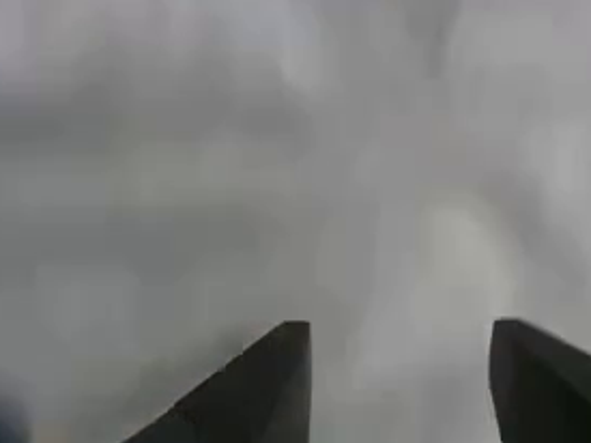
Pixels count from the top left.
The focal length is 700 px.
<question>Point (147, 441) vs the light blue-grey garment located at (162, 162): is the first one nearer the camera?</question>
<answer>Yes</answer>
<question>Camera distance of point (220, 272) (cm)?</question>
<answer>14.1 cm</answer>
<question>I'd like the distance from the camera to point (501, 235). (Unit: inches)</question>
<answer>6.1 in</answer>
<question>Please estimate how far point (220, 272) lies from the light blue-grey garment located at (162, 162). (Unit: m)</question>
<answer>0.026 m</answer>
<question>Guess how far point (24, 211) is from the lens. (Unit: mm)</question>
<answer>138 mm</answer>
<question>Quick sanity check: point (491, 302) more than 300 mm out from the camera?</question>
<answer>No</answer>
